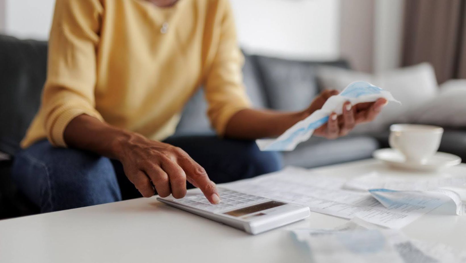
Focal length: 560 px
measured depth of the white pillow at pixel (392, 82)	191 centimeters
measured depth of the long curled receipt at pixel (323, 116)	79 centimeters
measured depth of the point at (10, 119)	118 centimeters
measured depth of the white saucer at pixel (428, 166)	90 centimeters
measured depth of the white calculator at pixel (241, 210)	64 centimeters
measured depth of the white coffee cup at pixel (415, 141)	92 centimeters
